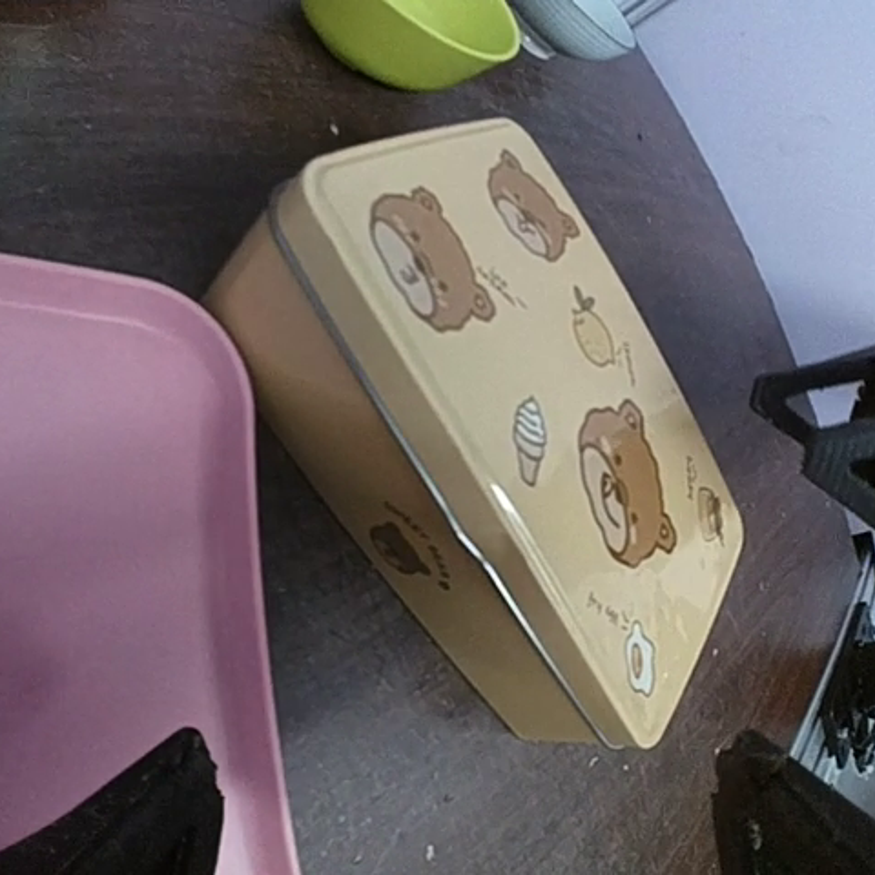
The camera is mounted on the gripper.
### Please give the horizontal and the vertical move that line up the jaws with the green bowl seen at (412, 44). [cm] Answer in a sentence.
I'd say 2.3 cm to the left and 15.0 cm up.

### Is the pink tray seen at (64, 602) located on the left relative to the gripper in this image?
Yes

### Forward distance along the approach axis, fingertips to the green bowl in cm? Tell me briefly.
Approximately 19.2 cm.

### on the wrist cam picture how far up or down is the pink tray from where the fingers aim
[cm] Answer in a sentence.
Shift 0.6 cm up to line up.

### Report the distance the pink tray lies ahead of the fingertips along the gripper's heading. [cm] Tell me briefly.
3.1 cm in the pointing direction.

